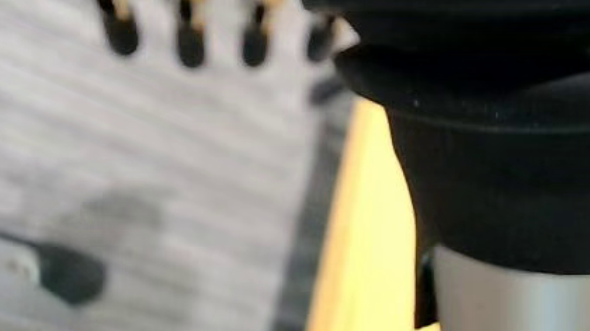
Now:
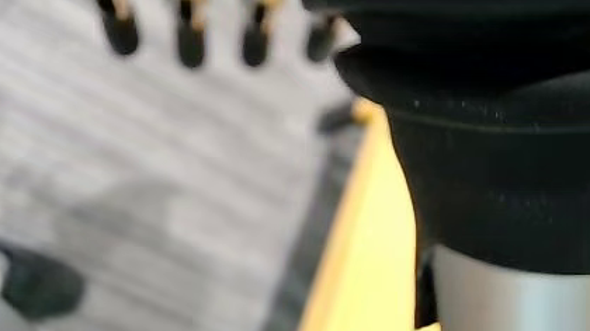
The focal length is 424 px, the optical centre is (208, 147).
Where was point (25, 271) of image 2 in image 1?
[49, 262]
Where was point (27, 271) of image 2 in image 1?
[50, 262]
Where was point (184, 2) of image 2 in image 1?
on the gripper
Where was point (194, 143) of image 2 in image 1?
[188, 125]
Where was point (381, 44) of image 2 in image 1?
on the gripper
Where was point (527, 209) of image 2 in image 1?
on the gripper
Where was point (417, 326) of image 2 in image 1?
on the gripper
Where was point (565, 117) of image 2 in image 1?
on the gripper
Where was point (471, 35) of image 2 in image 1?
on the gripper
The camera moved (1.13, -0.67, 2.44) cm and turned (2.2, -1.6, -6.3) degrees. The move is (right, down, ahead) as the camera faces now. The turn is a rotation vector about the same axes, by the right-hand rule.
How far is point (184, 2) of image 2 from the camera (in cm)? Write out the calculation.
Same point in image 1: it moves with the camera, so can't triangulate
Estimated depth ≈ 15.9 cm
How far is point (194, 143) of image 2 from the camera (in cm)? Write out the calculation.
Same point in image 1: (188, 125)
Lens distortion: small
Corrected for the turn = (188, 125) rotated by (-2.2, 1.6, 6.3) degrees = (201, 140)
Shift in x = 201 − 194 = 7 px, too small to triangulate
Estimated depth ≈ 63.8 cm
